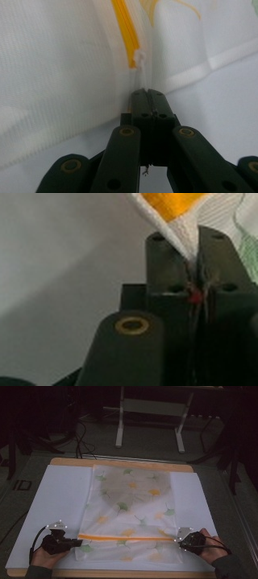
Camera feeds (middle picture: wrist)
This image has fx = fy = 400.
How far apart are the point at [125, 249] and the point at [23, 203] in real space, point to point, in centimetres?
about 3.9 centimetres

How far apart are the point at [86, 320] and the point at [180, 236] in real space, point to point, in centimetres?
about 5.3 centimetres

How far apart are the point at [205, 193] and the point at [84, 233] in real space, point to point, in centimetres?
about 5.1 centimetres

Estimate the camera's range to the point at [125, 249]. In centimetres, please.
about 14.8 centimetres

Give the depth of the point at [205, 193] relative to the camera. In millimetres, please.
about 157 millimetres

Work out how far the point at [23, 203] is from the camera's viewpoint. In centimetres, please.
about 13.9 centimetres

